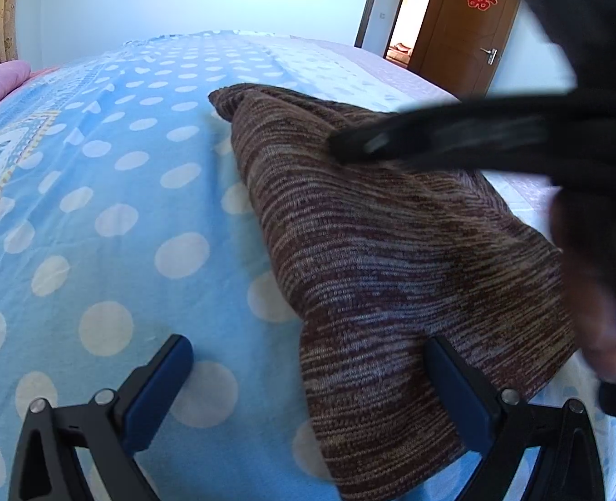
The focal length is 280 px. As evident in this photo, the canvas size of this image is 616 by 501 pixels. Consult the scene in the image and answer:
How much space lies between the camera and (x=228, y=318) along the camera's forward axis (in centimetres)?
12.1

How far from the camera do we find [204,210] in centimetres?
16.1

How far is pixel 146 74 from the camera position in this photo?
34.4 cm

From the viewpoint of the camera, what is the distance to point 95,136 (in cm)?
19.9

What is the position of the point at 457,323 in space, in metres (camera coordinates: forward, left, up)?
(0.117, -0.073, -0.035)

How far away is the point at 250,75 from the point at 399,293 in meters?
0.39

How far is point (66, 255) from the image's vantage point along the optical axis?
4.53 inches

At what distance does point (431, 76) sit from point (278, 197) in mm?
2790

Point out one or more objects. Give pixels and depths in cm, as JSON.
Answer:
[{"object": "brown-and-grey striped knitted garment", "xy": [385, 267], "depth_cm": 11.2}, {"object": "blue polka-dot bed sheet", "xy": [100, 203], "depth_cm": 14.8}]

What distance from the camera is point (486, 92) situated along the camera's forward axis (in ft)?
5.19

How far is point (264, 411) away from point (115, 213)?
5.83 inches

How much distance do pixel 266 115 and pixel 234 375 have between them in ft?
0.45

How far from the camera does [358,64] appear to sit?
1.938 ft

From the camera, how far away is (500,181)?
11.49 inches

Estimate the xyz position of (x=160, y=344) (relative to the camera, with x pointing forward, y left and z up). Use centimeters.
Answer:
(10.5, 6.5, -4.1)

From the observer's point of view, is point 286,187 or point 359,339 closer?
point 359,339
